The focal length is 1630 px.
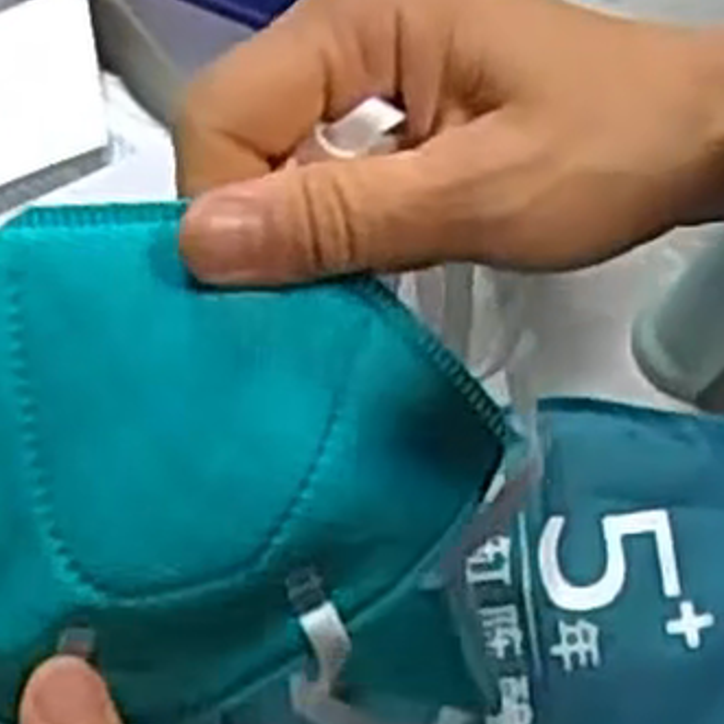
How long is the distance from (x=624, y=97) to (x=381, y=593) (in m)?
0.113

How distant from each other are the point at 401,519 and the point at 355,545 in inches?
0.43

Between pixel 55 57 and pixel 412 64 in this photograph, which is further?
pixel 55 57

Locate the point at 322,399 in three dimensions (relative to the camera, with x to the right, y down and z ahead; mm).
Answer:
(-8, 7, 328)

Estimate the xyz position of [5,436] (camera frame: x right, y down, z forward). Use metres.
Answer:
(-0.066, 0.013, 0.306)

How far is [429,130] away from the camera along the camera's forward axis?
12.67 inches

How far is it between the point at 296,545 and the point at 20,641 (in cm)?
5.6

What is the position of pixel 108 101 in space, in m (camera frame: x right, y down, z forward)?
(-0.133, -0.136, 0.848)

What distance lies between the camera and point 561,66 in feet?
1.038

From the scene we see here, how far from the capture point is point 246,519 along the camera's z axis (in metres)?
0.324

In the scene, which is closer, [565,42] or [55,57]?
[565,42]

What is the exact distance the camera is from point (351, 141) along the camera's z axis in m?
0.321

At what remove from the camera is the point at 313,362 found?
0.328 meters

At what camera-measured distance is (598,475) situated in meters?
0.544

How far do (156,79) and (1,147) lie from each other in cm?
9.7

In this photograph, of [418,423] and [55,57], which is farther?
[55,57]

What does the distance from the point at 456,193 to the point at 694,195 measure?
59mm

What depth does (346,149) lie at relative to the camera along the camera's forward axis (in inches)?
12.64

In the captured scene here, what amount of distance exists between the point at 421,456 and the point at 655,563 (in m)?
0.207

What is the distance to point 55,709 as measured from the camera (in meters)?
0.312

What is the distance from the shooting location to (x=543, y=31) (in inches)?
12.65
